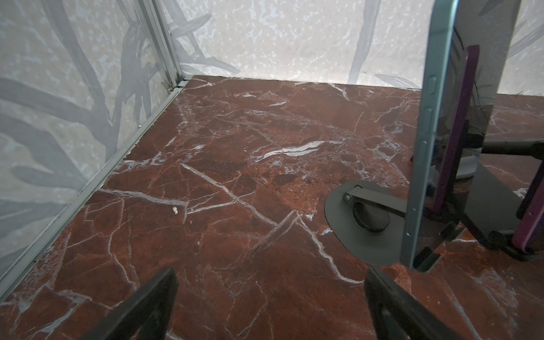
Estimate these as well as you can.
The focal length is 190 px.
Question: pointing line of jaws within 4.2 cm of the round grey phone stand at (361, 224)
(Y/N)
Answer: N.

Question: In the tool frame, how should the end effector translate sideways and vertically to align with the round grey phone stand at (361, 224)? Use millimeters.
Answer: The in-plane displacement from the gripper axis to the round grey phone stand at (361, 224) amounts to 89 mm to the right and 40 mm down.

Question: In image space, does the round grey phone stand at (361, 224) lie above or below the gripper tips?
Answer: The round grey phone stand at (361, 224) appears above the gripper tips in the shot.

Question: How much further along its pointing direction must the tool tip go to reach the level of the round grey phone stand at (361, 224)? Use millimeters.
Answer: The forward distance from the fingertips along the gripper's pointing direction to the round grey phone stand at (361, 224) is 81 mm.

